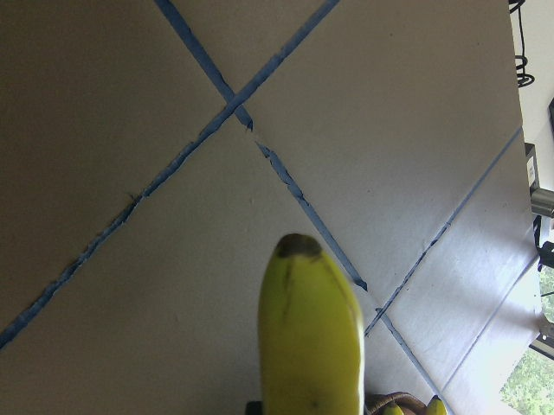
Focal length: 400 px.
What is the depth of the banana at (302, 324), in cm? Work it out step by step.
Real size ~ 3.7 cm
Edges: (258, 324), (362, 324)
Size in pixels = 362 - 258 = 104 px
Depth = focal length * real size / size in pixels = 400 * 3.7 / 104 = 14.2 cm
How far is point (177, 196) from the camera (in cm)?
32.4
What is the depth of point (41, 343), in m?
0.295
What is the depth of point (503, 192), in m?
0.710
